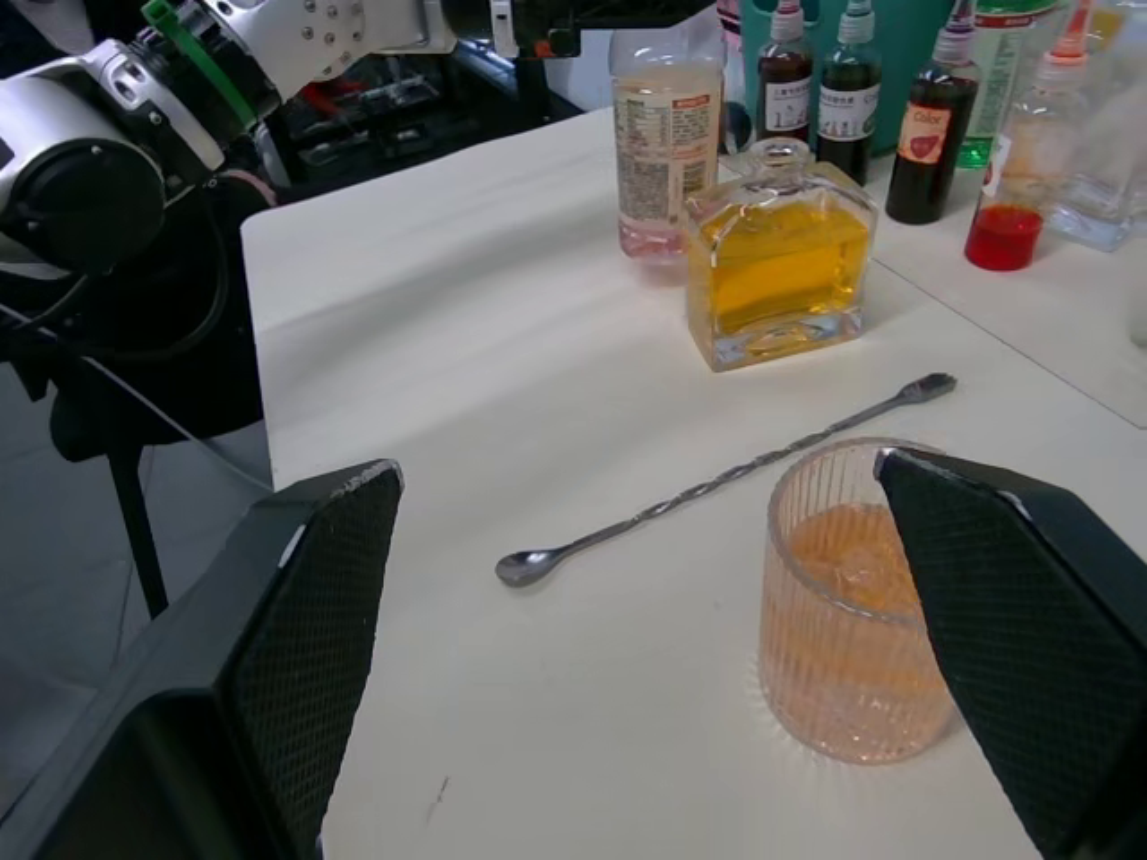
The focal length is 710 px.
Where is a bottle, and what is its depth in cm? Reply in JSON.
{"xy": [850, 76], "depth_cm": 47.2}
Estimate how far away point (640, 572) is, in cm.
31.0
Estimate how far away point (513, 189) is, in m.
0.608
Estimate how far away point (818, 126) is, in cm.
50.3
